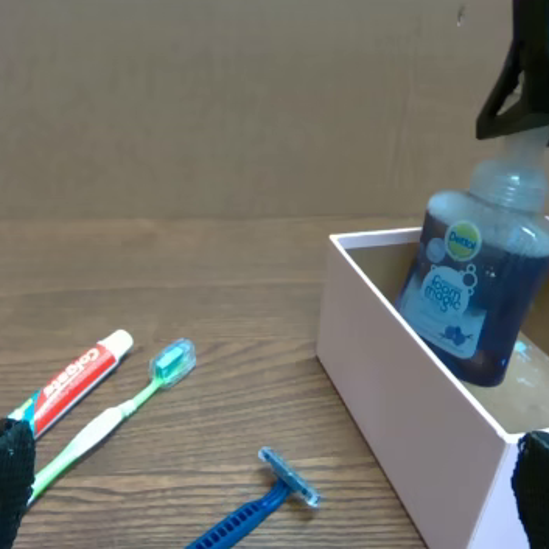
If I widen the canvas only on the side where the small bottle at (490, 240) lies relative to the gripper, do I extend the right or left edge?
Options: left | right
right
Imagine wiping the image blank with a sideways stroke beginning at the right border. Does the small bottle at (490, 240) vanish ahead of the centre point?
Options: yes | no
yes
